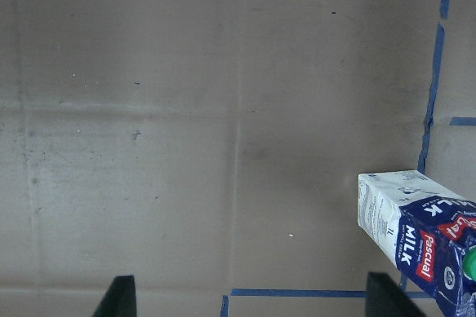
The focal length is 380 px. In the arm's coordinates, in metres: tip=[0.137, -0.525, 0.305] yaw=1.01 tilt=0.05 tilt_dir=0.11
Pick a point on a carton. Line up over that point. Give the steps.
Carton: pixel (424, 236)
Spot straight below the gripper: (224, 159)
Gap right in the image ≈ 0.171 m
Gap up in the image ≈ -0.048 m
Image right, in the arm's axes = (cos(yaw), sin(yaw)) = (cos(1.01), sin(1.01)) = (0.532, 0.847)
Image up, in the arm's axes = (-sin(yaw), cos(yaw)) = (-0.847, 0.532)
Move = gap right * image right + gap up * image up = 0.171 * (0.532, 0.847) + (-0.048) * (-0.847, 0.532) = (0.132, 0.119) m
Goal = tip + move = (0.137, -0.525) + (0.132, 0.119) = (0.269, -0.406) m
Length of the move = sqrt(0.132^2 + 0.119^2) = 0.178 m
Already lined up (within 0.02 m)? 0.178 >= 0.02, so no
